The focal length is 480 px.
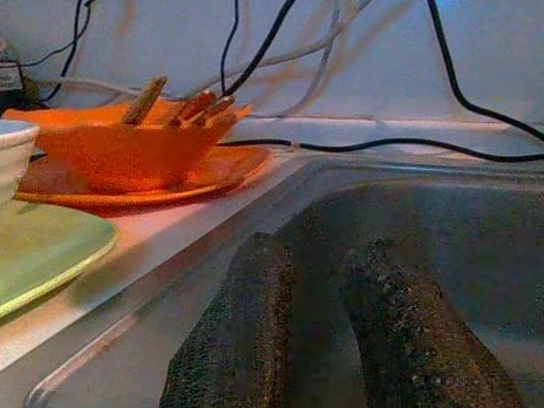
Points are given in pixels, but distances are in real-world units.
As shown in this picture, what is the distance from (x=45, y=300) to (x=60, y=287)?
0.042ft

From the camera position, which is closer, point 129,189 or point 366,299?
point 366,299

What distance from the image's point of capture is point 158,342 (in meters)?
0.169

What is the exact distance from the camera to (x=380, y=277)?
8.2 cm

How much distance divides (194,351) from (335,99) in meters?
0.484

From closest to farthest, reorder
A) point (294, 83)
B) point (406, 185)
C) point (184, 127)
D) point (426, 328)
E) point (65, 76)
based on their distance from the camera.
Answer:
point (426, 328) → point (184, 127) → point (406, 185) → point (294, 83) → point (65, 76)

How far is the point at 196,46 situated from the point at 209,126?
0.767 ft

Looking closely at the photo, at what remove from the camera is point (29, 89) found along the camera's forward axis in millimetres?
655

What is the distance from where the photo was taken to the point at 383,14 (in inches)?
18.67

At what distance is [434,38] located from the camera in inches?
18.35

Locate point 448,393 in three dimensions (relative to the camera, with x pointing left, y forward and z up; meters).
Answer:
(-0.023, 0.059, -0.025)

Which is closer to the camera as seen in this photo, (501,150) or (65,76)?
(501,150)

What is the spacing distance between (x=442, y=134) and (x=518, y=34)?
0.374ft

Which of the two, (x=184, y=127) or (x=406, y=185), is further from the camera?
(x=406, y=185)

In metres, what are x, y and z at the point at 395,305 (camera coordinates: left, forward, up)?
(-0.020, 0.074, -0.016)

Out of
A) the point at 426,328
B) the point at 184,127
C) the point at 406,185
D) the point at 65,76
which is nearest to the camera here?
the point at 426,328

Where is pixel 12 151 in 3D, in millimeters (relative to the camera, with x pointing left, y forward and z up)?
(115, 214, 23)

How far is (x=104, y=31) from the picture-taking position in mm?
599

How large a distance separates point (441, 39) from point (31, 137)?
33.1 cm

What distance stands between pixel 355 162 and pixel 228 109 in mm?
153

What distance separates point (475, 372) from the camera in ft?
0.201

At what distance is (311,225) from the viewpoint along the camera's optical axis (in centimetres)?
35.5

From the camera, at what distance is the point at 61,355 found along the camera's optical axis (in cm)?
15.8
